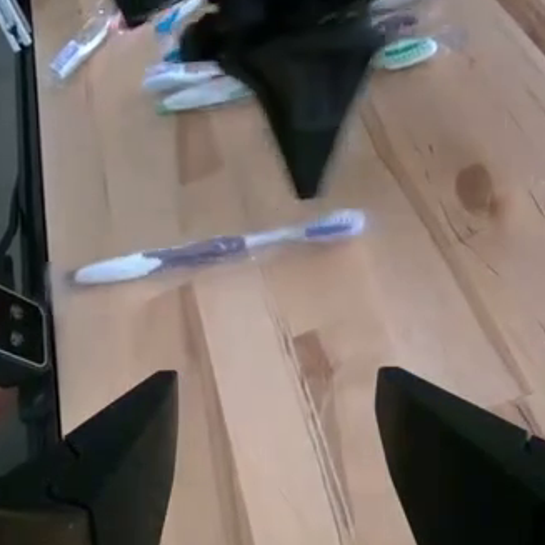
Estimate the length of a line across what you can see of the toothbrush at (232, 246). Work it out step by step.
Actual size ~ 17.9 cm
Edges: (74, 280), (364, 219)
Size in pixels = sqrt((364 - 74)**2 + (280 - 219)**2) = 296 px
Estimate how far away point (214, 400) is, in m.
0.27
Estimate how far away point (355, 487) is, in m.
0.23
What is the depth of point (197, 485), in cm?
25.3
